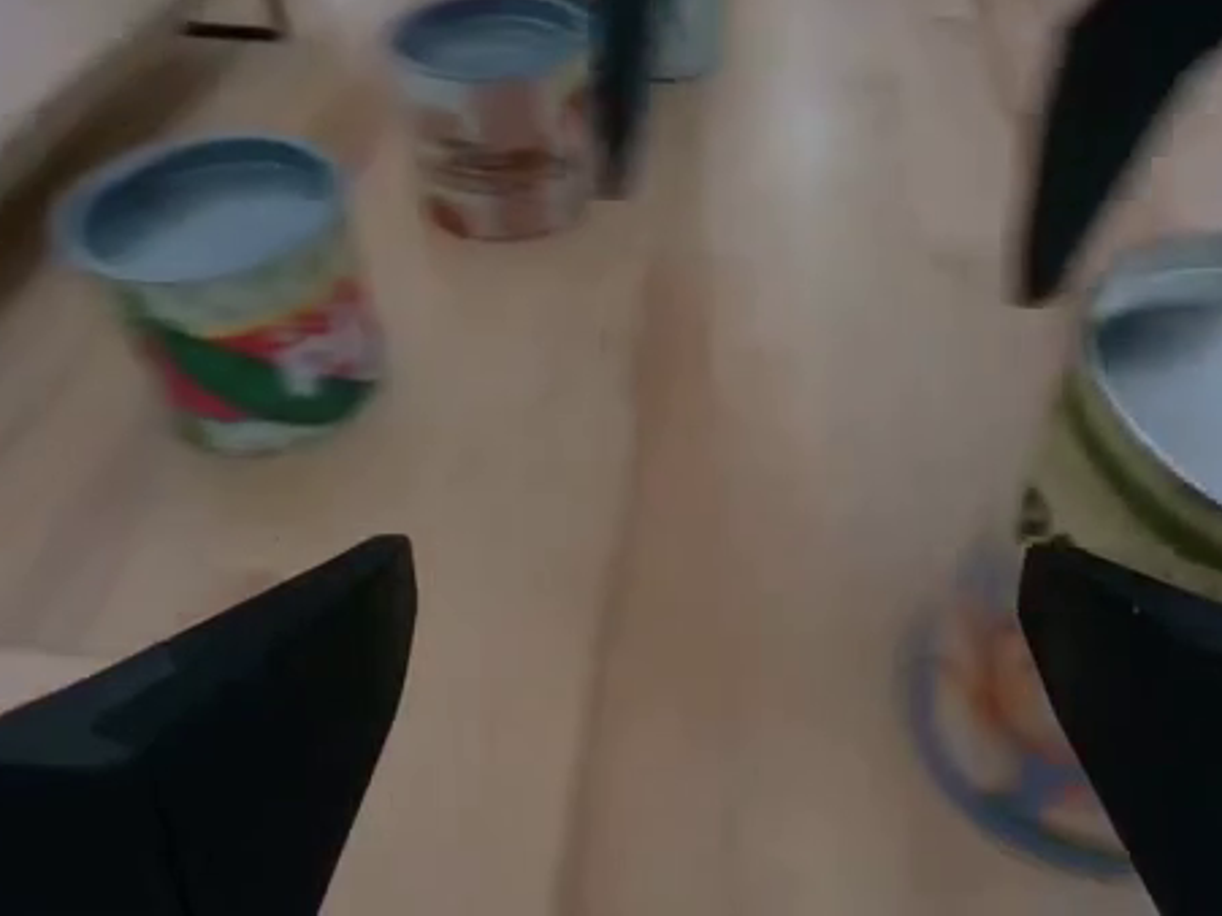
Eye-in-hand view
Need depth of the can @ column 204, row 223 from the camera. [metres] Estimated at 0.219 m.
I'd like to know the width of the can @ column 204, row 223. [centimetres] Roughly 5.4 cm.
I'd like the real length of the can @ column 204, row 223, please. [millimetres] 83 mm.
